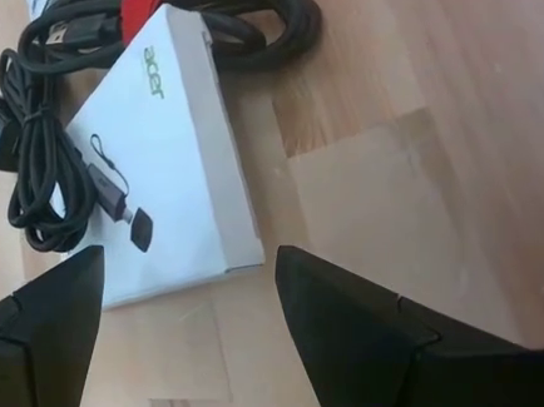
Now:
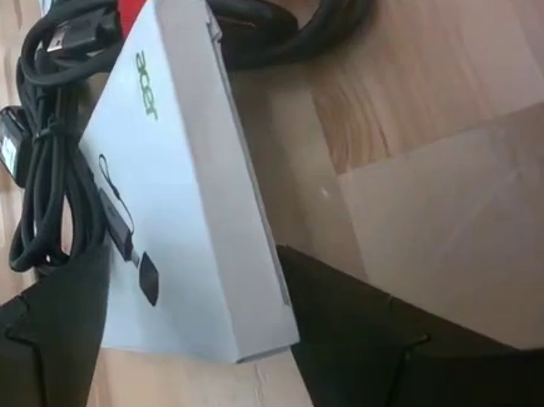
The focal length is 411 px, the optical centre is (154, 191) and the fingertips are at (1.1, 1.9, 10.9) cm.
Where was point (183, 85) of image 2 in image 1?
[187, 74]
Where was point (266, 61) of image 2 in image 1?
[241, 66]
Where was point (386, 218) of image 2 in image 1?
[323, 190]
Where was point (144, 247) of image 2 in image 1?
[139, 204]
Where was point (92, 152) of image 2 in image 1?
[82, 133]
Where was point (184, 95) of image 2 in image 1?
[188, 81]
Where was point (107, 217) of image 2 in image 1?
[96, 188]
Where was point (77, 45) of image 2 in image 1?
[77, 41]
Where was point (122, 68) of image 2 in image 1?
[127, 60]
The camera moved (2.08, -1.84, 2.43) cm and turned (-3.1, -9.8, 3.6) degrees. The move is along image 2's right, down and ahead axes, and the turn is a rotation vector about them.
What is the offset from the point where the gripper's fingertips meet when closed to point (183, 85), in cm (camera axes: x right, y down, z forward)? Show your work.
Same point in image 1: (187, 74)
Lens distortion: small
Without the rotation = (187, 74) rotated by (3.1, 9.8, -3.6) degrees = (252, 42)
Parallax in x = 252 − 183 = 69 px
Pixels from centre = 252 − 154 = 98 px
Depth = (focal length × move right − pixels from centre × move ahead) / parallax = (411 × 2.08 − 98 × 2.43) / 69 = (854.88 − 238.14) / 69 = 616.74 / 69 = 8.9 cm
Right of the camera = (x − centre x) × depth / focal length = (183 − 154) × 8.9 / 411 = 0.6 cm
Down from the camera = (y − centre y) × depth / focal length = (85 − 191) × 8.9 / 411 = -2.3 cm
Offset = (right, down, depth) − fingertips = (0.6, -2.3, 8.9) − (1.1, 1.9, 10.9) = (-0.5, -4.2, -2.0) cm
Between the fingers? no
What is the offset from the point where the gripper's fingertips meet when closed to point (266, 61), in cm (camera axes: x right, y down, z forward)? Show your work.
Same point in image 1: (241, 66)
Lens distortion: small
Without the rotation = (241, 66) rotated by (3.1, 9.8, -3.6) degrees = (311, 26)
Parallax in x = 311 − 266 = 45 px
Pixels from centre = 311 − 154 = 157 px
Depth = (focal length × move right − pixels from centre × move ahead) / parallax = (411 × 2.08 − 157 × 2.43) / 45 = (854.88 − 381.51) / 45 = 473.37 / 45 = 10.5 cm
Right of the camera = (x − centre x) × depth / focal length = (266 − 154) × 10.5 / 411 = 2.9 cm
Down from the camera = (y − centre y) × depth / focal length = (61 − 191) × 10.5 / 411 = -3.3 cm
Offset = (right, down, depth) − fingertips = (2.9, -3.3, 10.5) − (1.1, 1.9, 10.9) = (1.8, -5.2, -0.4) cm
Between the fingers? no
